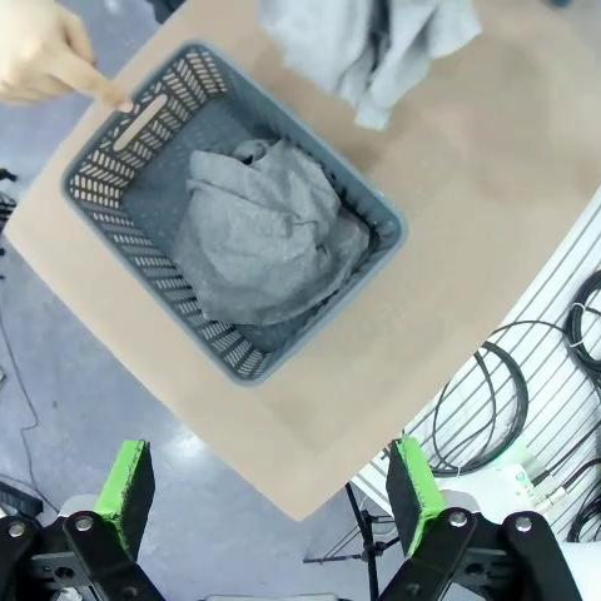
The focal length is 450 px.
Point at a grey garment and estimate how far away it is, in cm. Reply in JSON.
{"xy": [267, 244], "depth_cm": 45.8}
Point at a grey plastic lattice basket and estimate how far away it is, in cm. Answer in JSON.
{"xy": [199, 103], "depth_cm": 52.4}
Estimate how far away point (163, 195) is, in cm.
55.5
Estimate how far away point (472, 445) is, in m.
0.64
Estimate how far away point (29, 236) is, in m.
0.59
